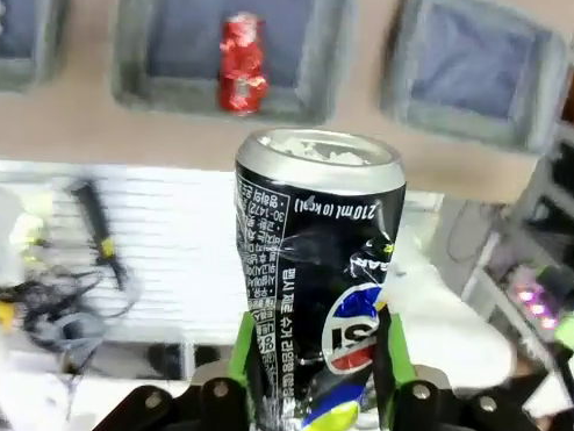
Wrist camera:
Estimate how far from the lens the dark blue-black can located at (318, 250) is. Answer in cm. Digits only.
11.1
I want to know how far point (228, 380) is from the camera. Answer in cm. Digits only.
10.7
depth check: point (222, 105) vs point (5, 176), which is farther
point (5, 176)
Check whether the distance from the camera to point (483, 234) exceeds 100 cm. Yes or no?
Yes
